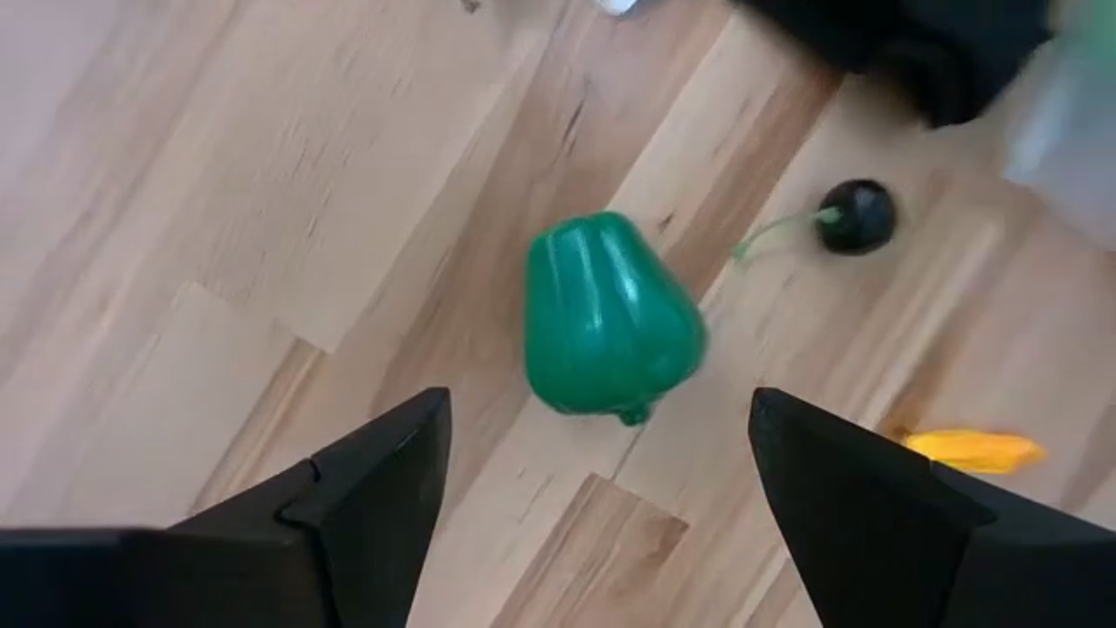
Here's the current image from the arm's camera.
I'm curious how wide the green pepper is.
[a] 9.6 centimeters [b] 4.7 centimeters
[b] 4.7 centimeters
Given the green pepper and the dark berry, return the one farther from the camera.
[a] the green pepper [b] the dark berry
[b] the dark berry
